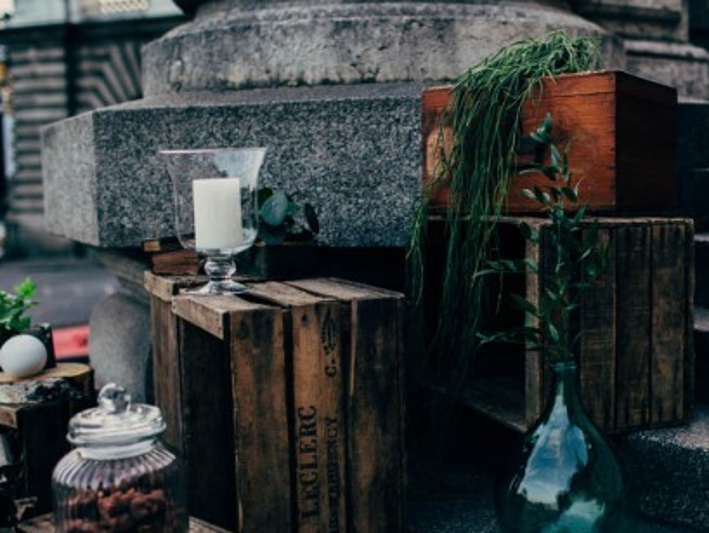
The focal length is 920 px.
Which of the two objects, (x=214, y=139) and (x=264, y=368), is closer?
(x=264, y=368)

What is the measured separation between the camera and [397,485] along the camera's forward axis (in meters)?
2.23

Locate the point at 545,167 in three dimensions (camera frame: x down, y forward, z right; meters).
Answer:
(-0.24, 2.18, 0.45)

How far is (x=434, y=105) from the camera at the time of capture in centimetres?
264

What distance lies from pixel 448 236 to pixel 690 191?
139cm

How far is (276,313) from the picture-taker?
6.69 ft

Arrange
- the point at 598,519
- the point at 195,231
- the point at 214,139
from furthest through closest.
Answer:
the point at 214,139, the point at 195,231, the point at 598,519

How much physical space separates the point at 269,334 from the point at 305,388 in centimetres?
15

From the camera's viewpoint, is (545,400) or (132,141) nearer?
(545,400)

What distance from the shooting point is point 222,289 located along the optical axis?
2286mm

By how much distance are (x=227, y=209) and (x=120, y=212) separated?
1101 mm

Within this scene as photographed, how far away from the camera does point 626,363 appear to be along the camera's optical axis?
7.64 ft

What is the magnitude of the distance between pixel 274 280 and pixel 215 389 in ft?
1.08

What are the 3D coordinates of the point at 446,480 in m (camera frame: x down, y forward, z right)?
(0.64, 2.76, 0.28)

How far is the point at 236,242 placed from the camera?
7.61ft

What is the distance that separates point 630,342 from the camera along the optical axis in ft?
7.63

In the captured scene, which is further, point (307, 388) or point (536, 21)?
point (536, 21)

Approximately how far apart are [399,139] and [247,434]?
1228 mm

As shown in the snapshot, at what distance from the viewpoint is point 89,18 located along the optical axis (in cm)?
2306

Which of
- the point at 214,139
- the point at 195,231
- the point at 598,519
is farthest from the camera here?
the point at 214,139

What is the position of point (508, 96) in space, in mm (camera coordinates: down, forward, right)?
(-446, 2410, 405)

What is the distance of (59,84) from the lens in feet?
76.3

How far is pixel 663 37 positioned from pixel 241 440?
11.2 ft
